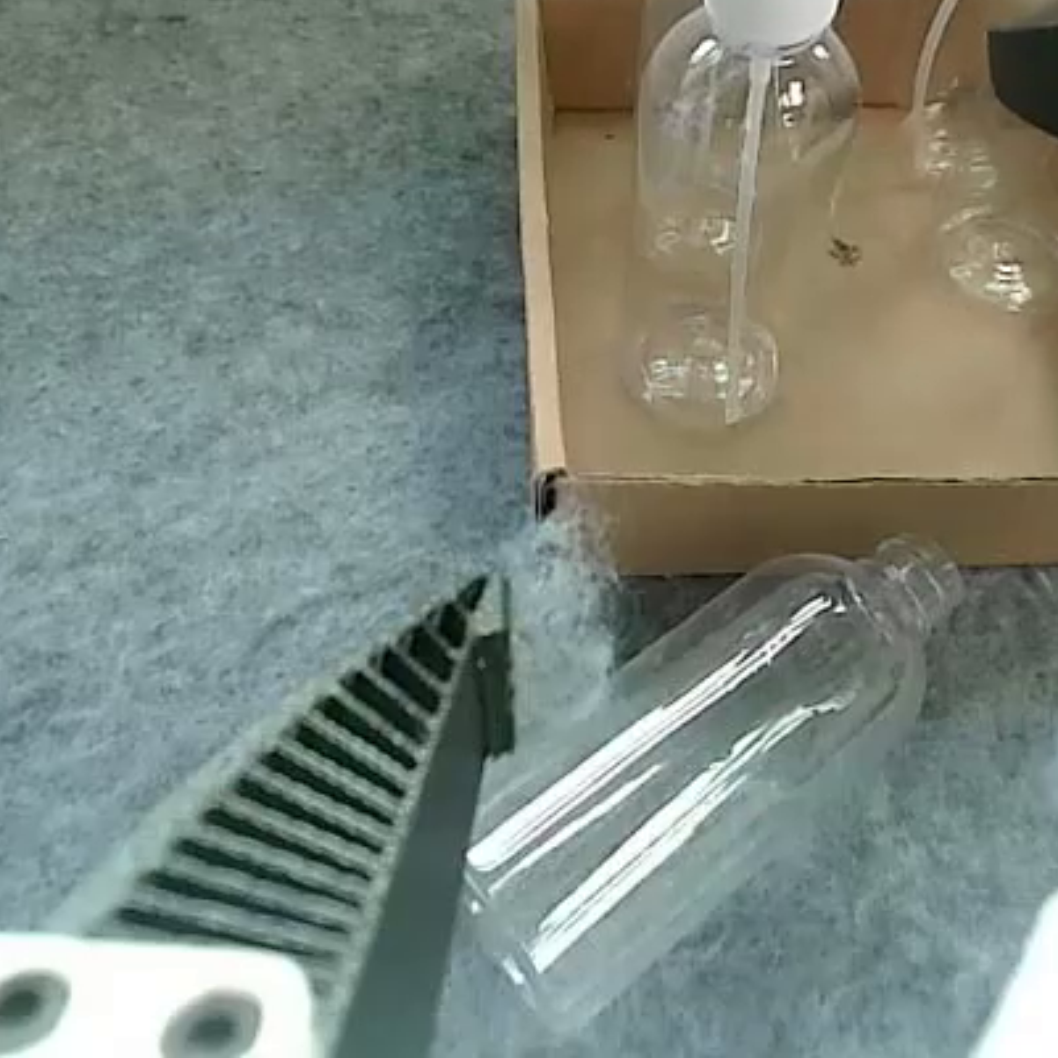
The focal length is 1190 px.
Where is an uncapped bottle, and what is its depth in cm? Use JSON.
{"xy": [682, 779], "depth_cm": 23.3}
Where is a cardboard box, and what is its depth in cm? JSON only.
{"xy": [924, 521], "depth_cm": 24.2}
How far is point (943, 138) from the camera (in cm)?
33.4
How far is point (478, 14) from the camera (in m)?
0.36
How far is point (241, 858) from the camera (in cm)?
9.0
